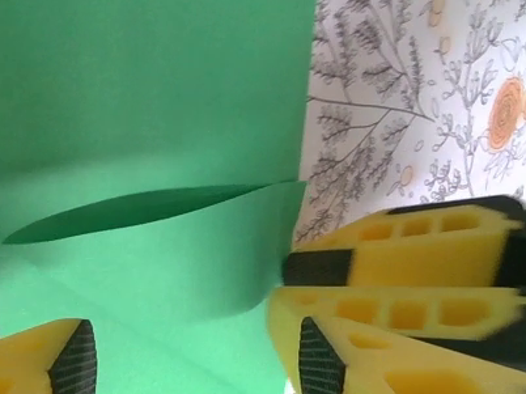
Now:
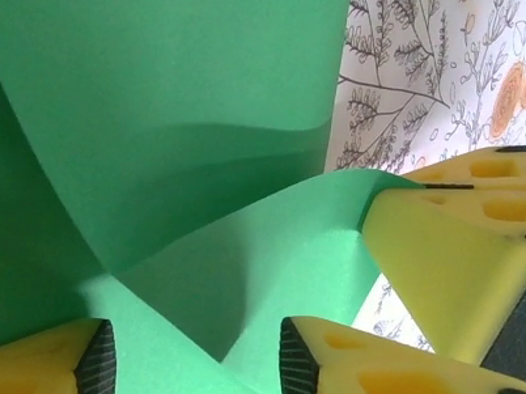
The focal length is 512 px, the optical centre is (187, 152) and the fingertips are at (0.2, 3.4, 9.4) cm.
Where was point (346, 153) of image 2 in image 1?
[321, 162]
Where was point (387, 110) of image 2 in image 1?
[362, 124]
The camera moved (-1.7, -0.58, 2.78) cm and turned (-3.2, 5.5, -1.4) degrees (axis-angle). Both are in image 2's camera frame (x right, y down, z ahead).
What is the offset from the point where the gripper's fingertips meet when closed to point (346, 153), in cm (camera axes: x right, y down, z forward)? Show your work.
Match in image 1: (321, 162)
Lens distortion: small
Corrected for the turn = (321, 162) rotated by (3.2, -5.5, 1.4) degrees = (270, 136)
Shift in x = 270 - 346 = -76 px
Pixels from centre = 270 - 187 = 83 px
Depth = (focal length * move right - pixels from centre * move ahead) / shift = (512 * (-1.7) - 83 * 2.78) / (-76) = (-870.4 - 230.74) / (-76) = -1101.14 / (-76) = 14.5 cm
Right of the camera = (x - centre x) * depth / focal length = (346 - 187) * 14.5 / 512 = 4.5 cm
Down from the camera = (y - centre y) * depth / focal length = (153 - 152) * 14.5 / 512 = 0.0 cm
Offset = (right, down, depth) - fingertips = (4.5, 0.0, 14.5) - (0.2, 3.4, 9.4) = (4.3, -3.4, 5.1) cm
Between the fingers? no
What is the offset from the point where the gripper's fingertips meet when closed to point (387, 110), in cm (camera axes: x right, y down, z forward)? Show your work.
Match in image 1: (362, 124)
Lens distortion: small
Corrected for the turn = (362, 124) rotated by (3.2, -5.5, 1.4) degrees = (310, 100)
Shift in x = 310 - 387 = -77 px
Pixels from centre = 310 - 187 = 123 px
Depth = (focal length * move right - pixels from centre * move ahead) / shift = (512 * (-1.7) - 123 * 2.78) / (-77) = (-870.4 - 341.94) / (-77) = -1212.34 / (-77) = 15.7 cm
Right of the camera = (x - centre x) * depth / focal length = (387 - 187) * 15.7 / 512 = 6.1 cm
Down from the camera = (y - centre y) * depth / focal length = (110 - 152) * 15.7 / 512 = -1.3 cm
Offset = (right, down, depth) - fingertips = (6.1, -1.3, 15.7) - (0.2, 3.4, 9.4) = (5.9, -4.7, 6.3) cm
Between the fingers? no
